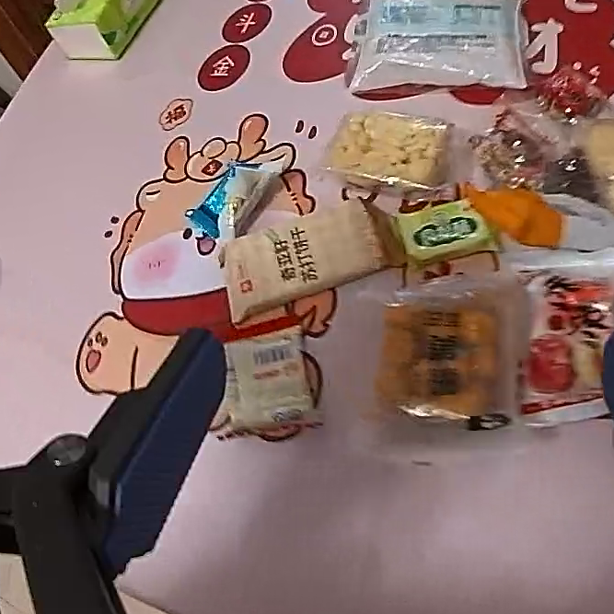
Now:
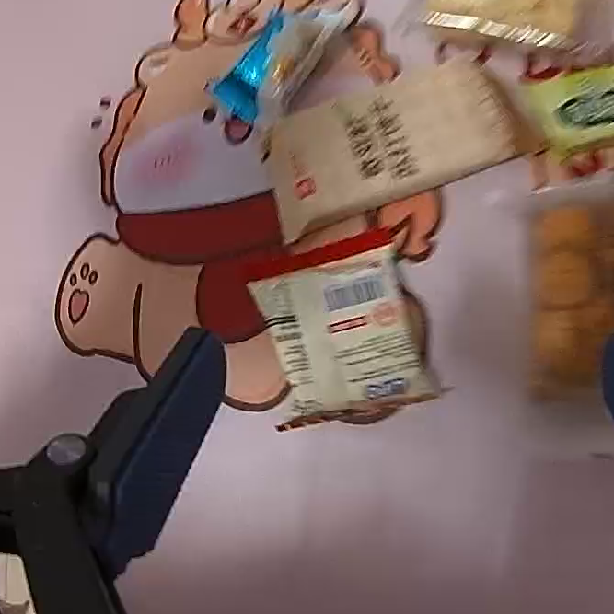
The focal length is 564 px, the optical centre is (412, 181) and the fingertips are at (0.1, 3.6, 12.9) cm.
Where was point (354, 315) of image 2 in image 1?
[271, 368]
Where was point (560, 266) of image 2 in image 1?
[395, 339]
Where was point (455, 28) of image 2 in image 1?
[349, 177]
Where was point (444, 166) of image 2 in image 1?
[336, 273]
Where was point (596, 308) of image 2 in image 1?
[417, 366]
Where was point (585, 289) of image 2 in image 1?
[410, 354]
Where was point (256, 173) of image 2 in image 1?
[216, 275]
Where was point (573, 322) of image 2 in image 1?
[401, 374]
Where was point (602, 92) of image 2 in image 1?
[450, 220]
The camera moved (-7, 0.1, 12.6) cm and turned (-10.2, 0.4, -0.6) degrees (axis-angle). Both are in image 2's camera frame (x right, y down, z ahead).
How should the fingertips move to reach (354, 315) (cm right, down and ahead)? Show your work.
Match in image 1: (271, 368)
Lens distortion: too large to triangulate
Depth ~ 23.5 cm
Right of the camera = (x - centre x) * depth / focal length = (354 - 412) * 23.5 / 564 = -2.4 cm
Down from the camera = (y - centre y) * depth / focal length = (315 - 181) * 23.5 / 564 = 5.6 cm
Offset = (right, down, depth) - fingertips = (-2.4, 5.6, 23.5) - (0.1, 3.6, 12.9) = (-2.5, 2.0, 10.6) cm
If I closed now, would that point be between the fingertips? no
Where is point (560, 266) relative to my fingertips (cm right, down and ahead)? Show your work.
Match in image 1: (395, 339)
Lens distortion: small
Corrected for the turn = (395, 339) rotated by (10.2, -0.4, 0.6) degrees = (391, 235)
Disparity in x = 391 - 560 = -169 px
Pixels from centre = 391 - 412 = -21 px
Depth = (focal length * move right - pixels from centre * move ahead) / disparity = (564 * (-7) - (-21) * 12.6) / (-169) = (-3948 - (-264.6)) / (-169) = -3683.4 / (-169) = 21.8 cm
Right of the camera ~ 5.9 cm
Down from the camera ~ 3.4 cm
Offset = (right, down, depth) - fingertips = (5.9, 3.4, 21.8) - (0.1, 3.6, 12.9) = (5.8, -0.2, 8.9) cm
If I closed now, would that point be between the fingertips? no
